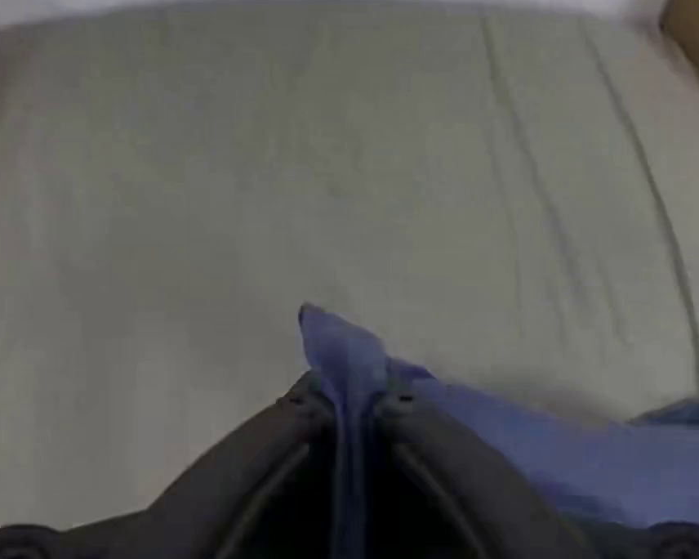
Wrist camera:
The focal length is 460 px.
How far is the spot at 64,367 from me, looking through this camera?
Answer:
That's 36.7 centimeters.
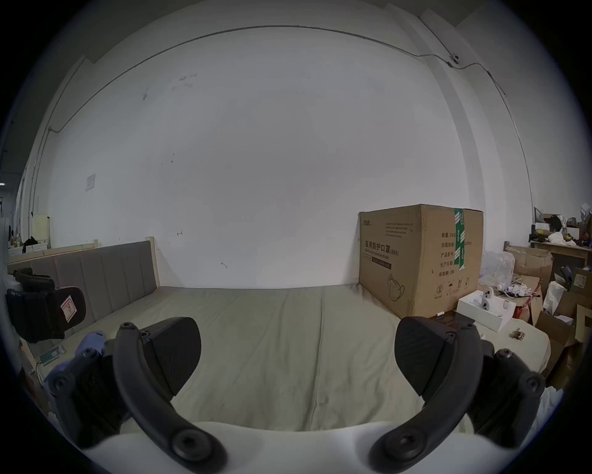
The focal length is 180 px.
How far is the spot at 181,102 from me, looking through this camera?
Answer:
That's 96.8 centimeters.
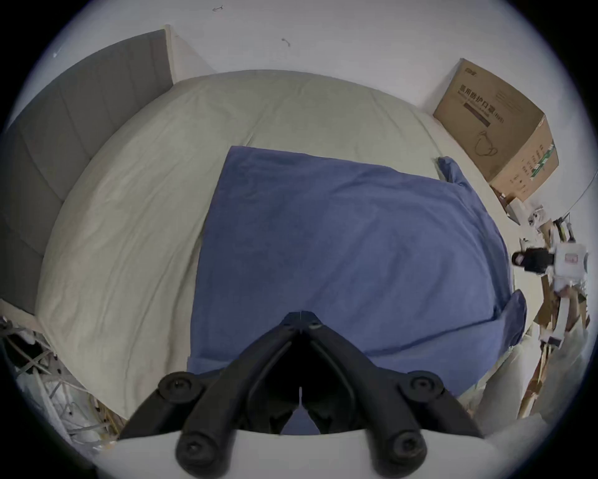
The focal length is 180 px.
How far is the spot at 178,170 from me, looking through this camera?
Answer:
That's 22.0 centimeters.
